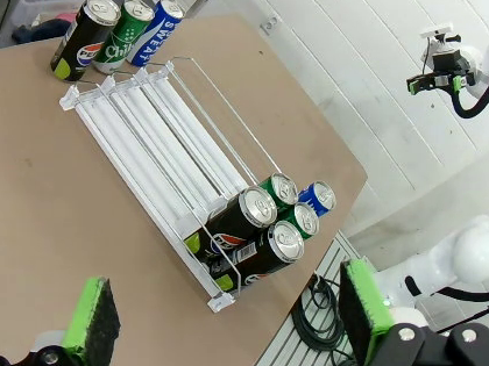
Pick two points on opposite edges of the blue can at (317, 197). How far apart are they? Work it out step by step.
Actual size ≈ 4.9 cm
Endpoints: (307, 187), (329, 209)
Size in pixels = √((329 − 307)² + (209 − 187)²) = 31 px
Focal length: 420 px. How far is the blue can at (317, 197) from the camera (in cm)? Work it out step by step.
Distance from the camera = focal length × actual size ÷ size in pixels = 420 × 4.9 ÷ 31 = 66.4 cm
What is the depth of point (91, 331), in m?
0.12
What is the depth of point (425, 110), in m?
1.90
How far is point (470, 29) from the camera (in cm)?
164.8
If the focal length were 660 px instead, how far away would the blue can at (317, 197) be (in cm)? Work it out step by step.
Distance from the camera = focal length × actual size ÷ size in pixels = 660 × 4.9 ÷ 31 = 104.3 cm
